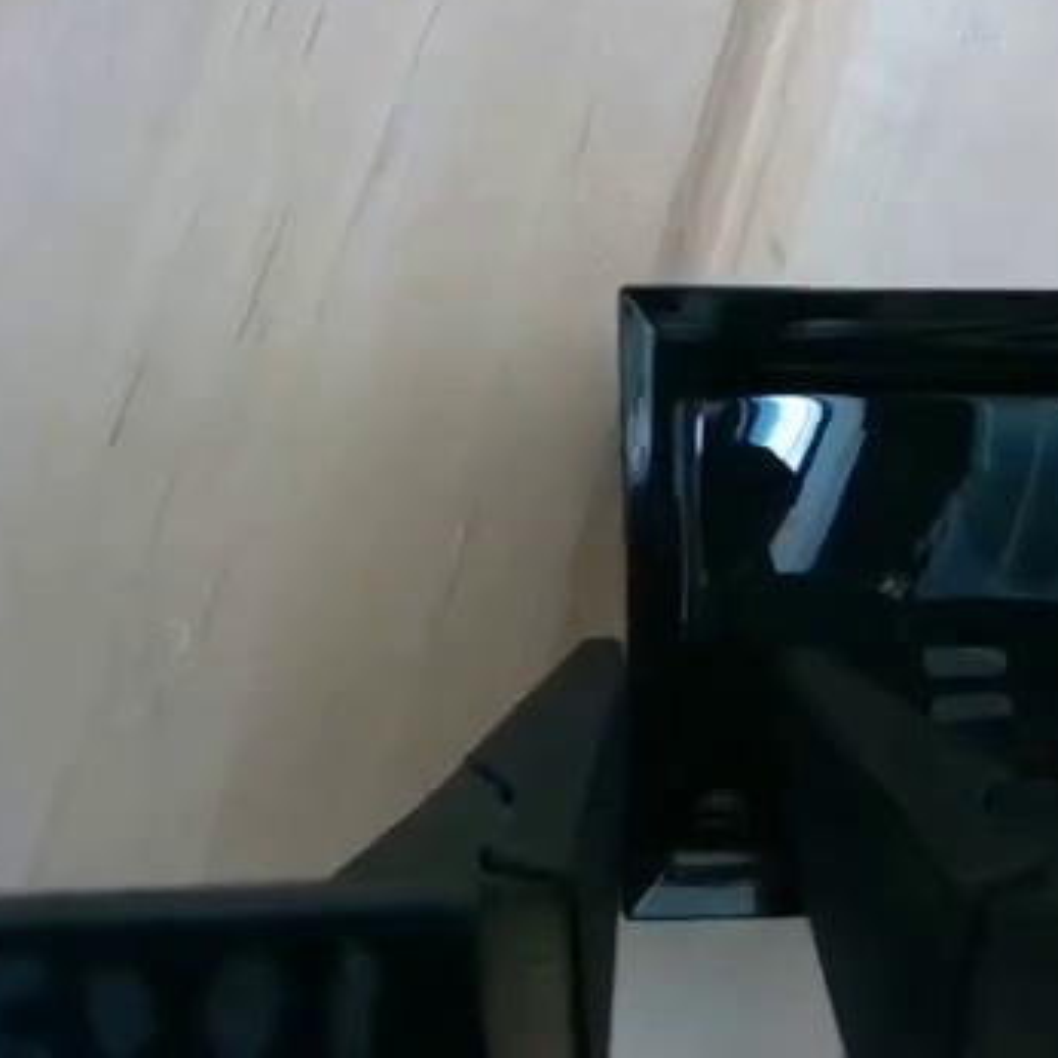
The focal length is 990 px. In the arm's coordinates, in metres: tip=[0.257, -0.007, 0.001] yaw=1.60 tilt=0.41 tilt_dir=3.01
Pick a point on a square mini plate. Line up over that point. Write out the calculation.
Square mini plate: pixel (921, 539)
Going straight down, the gripper lands at: (714, 690)
Offset right in the picture ≈ 0.019 m
Offset up in the picture ≈ 0.016 m
Picture right, in the arm's axes = (cos(yaw), sin(yaw)) = (cos(1.60), sin(1.60)) = (-0.029, 1.000)
Picture up, in the arm's axes = (-sin(yaw), cos(yaw)) = (-1.000, -0.029)
Move = offset right · picture right + offset up · picture up = 0.019 · (-0.029, 1.000) + 0.016 · (-1.000, -0.029) = (-0.017, 0.019) m
New position = tip + move = (0.257, -0.007) + (-0.017, 0.019) = (0.240, 0.012) m
Distance to move = √((-0.017)² + 0.019²) = 0.025 m
Lined up before the move (within 0.02 m)? 0.025 ≥ 0.02, so no
